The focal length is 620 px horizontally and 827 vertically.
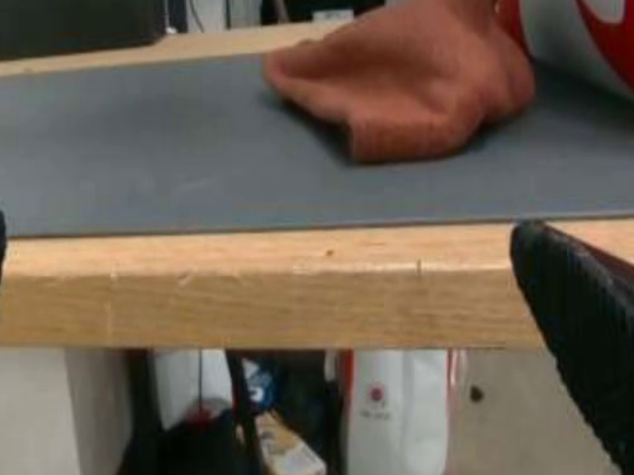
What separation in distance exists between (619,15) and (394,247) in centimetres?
19.3

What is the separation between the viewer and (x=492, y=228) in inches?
8.38

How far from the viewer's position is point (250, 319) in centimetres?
19.9

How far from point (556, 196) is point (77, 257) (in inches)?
6.52

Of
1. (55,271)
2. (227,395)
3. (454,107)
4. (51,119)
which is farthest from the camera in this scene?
(227,395)

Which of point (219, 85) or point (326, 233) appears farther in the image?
point (219, 85)

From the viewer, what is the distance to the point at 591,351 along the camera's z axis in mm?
109

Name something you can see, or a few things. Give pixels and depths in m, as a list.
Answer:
- black box (67, 9): 0.729 m

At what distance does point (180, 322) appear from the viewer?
0.655ft

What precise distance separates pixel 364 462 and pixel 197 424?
36.1 centimetres

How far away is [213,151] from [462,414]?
4.200 feet

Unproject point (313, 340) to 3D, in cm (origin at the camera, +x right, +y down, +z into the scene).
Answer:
(-0.2, 2.4, 20.1)

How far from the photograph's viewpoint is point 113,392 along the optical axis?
118.0 centimetres

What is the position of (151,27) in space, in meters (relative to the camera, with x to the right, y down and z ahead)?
(-0.210, -0.201, 0.756)

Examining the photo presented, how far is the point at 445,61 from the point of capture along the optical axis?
290 mm

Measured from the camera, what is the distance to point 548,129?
303 millimetres

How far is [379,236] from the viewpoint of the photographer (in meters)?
0.210

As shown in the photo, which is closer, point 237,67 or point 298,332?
point 298,332
